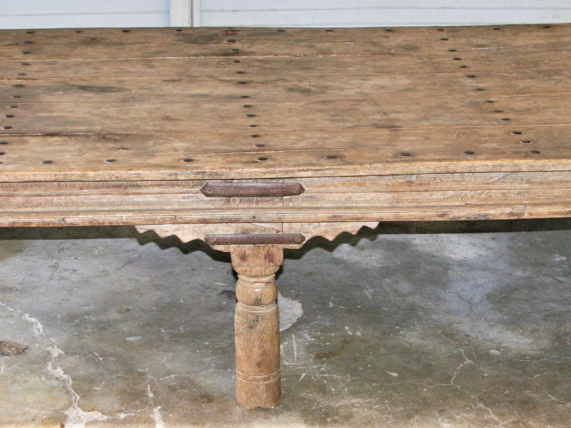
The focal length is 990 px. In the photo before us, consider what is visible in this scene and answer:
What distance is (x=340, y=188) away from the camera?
2808 millimetres

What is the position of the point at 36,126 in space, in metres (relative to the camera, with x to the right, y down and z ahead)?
(-0.78, -0.27, 3.08)

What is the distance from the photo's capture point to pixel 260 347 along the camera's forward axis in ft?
9.79

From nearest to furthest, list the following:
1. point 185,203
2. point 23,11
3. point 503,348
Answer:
point 185,203, point 503,348, point 23,11

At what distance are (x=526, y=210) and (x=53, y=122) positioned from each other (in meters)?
1.48

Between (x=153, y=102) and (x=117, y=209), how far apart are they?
24.4 inches

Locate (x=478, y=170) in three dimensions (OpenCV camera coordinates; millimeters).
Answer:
(539, -122, 2767)

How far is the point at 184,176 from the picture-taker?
8.92ft

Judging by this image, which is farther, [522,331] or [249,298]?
[522,331]

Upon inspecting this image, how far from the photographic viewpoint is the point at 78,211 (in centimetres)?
281

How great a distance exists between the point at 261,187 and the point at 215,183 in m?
0.13

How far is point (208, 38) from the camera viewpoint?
3948mm

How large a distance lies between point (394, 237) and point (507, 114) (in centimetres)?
136

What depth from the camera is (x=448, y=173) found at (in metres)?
2.81

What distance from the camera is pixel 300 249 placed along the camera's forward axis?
4.29 meters

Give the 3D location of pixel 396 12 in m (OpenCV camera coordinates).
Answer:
(0.69, -1.27, 6.20)

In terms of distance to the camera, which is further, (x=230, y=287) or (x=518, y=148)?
(x=230, y=287)

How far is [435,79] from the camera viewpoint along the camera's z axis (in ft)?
11.6

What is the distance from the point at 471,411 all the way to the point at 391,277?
3.49 ft

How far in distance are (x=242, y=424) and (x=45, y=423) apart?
598mm

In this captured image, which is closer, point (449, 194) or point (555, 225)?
point (449, 194)

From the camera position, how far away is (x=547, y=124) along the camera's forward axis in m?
3.10

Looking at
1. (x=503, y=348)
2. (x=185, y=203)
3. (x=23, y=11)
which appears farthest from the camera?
(x=23, y=11)
